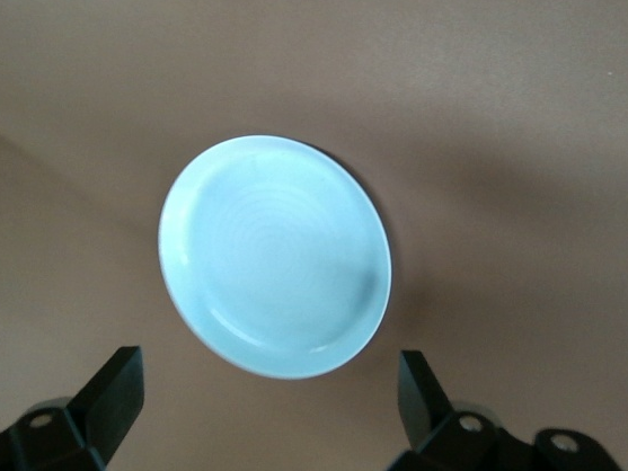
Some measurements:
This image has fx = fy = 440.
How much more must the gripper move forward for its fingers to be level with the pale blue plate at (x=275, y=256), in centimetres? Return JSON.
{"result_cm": 17.0}
